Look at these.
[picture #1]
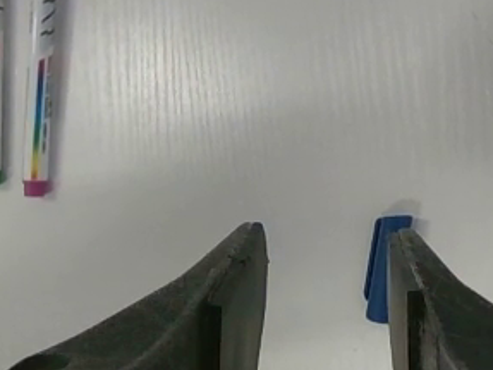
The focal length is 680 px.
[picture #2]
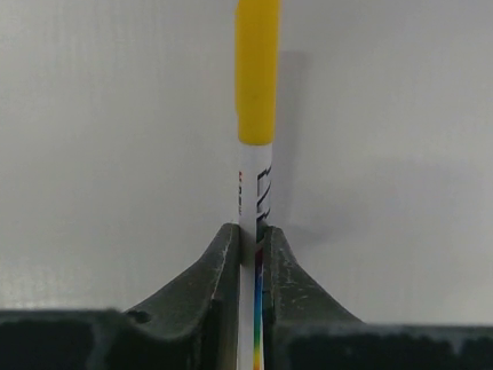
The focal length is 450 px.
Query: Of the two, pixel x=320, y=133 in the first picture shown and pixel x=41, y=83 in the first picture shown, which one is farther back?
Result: pixel x=41, y=83 in the first picture shown
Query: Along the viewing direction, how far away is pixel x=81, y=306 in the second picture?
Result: 162 millimetres
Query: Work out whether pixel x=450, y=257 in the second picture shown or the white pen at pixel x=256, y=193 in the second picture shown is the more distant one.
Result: pixel x=450, y=257 in the second picture shown
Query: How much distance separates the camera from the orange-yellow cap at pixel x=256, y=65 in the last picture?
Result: 124 millimetres
